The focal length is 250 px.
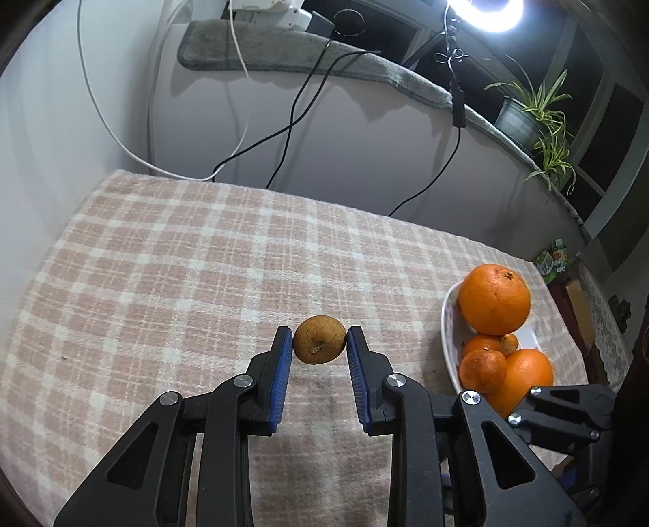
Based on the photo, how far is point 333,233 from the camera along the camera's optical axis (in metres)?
0.258

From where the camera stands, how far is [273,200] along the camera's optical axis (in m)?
0.259

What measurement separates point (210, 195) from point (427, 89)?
361 millimetres

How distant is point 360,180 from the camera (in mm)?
438

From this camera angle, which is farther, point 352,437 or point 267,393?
point 352,437

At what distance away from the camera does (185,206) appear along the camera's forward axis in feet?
0.707

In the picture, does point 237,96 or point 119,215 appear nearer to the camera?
point 119,215

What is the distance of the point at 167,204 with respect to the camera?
0.210 m

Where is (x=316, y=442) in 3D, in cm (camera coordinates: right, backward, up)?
(-0.2, -12.5, -10.4)

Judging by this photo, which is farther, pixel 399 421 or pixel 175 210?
pixel 175 210

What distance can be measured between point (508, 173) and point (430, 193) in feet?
0.712

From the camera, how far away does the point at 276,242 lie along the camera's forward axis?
0.222m

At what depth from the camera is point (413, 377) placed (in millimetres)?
175

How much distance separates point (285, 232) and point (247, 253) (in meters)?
0.047

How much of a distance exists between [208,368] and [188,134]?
1.209ft

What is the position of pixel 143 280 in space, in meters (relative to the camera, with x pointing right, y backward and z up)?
(-0.133, -0.155, -0.008)

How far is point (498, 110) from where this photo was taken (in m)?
0.455

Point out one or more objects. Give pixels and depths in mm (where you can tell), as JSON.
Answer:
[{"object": "small brown fruit", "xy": [319, 339], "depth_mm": 127}, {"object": "checked cloth", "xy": [170, 259], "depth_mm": 174}, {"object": "white dish", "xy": [449, 333]}]
